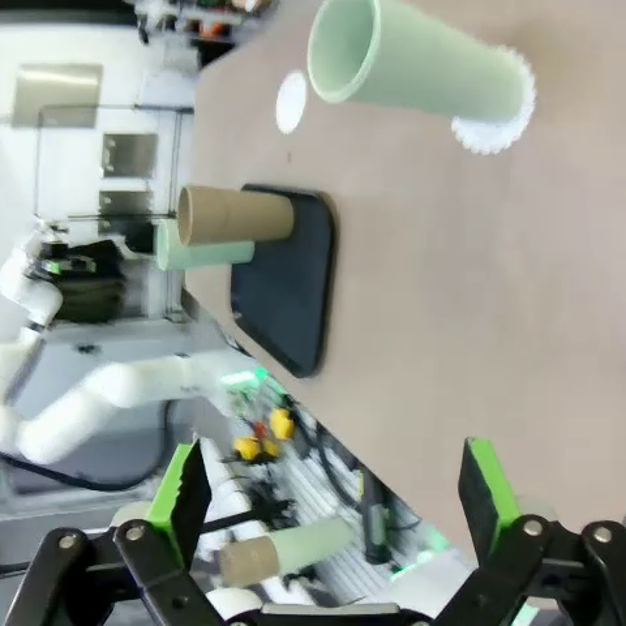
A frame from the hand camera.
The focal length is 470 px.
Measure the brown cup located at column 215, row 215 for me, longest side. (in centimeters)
16.8 cm.
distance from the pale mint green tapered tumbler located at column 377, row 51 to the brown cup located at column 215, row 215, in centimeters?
39.6 cm.
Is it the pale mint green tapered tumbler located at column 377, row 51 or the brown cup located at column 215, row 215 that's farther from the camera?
The brown cup.
